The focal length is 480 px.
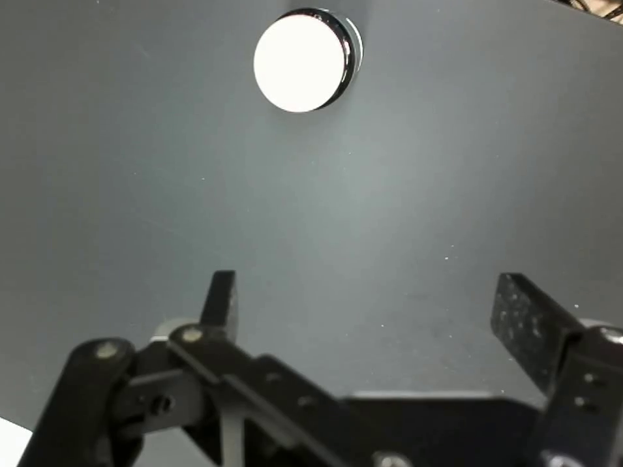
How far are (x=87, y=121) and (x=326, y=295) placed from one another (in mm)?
291

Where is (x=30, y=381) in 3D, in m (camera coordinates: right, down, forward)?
(-0.377, 0.199, 0.618)

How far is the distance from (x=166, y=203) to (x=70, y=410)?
407 mm

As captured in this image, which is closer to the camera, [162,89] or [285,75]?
[285,75]

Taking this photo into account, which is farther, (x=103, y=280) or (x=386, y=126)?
(x=103, y=280)

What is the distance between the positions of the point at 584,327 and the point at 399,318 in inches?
14.15

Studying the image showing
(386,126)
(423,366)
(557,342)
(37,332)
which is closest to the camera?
(557,342)

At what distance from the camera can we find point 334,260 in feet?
1.536

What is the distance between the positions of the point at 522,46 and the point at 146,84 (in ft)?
1.027

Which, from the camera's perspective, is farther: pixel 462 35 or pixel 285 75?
pixel 462 35

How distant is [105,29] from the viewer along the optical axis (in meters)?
0.413

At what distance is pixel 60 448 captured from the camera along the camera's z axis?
0.077 metres

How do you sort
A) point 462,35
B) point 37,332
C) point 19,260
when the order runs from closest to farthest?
point 462,35 → point 19,260 → point 37,332

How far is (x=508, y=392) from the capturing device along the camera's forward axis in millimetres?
494

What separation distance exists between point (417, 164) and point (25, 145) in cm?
38.8

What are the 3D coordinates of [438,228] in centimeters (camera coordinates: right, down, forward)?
(11.3, -0.4, 43.9)

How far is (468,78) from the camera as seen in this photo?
38.6 cm

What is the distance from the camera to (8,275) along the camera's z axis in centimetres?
54.8

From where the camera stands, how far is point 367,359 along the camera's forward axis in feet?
1.660

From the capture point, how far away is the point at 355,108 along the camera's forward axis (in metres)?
0.408

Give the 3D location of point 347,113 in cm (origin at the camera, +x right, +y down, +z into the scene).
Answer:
(3.0, -10.2, 41.1)

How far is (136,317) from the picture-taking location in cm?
53.9

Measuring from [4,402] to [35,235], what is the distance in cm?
29.4
